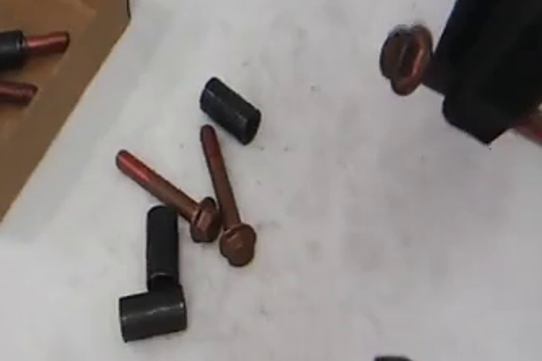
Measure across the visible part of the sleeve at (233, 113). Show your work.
Physical size ≈ 3.5 cm
Opposite edges: (202, 90), (257, 131)
Size in pixels = √((257 - 202)² + (131 - 90)²) = 69 px
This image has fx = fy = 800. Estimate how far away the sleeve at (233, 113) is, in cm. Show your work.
Distance = focal length · physical size / size in pixels = 800 · 3.5 / 69 = 40.6 cm
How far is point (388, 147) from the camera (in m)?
0.402
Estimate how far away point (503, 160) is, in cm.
38.6
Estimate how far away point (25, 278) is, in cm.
38.9
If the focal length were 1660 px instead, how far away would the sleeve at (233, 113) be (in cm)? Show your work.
Distance = focal length · physical size / size in pixels = 1660 · 3.5 / 69 = 84.2 cm
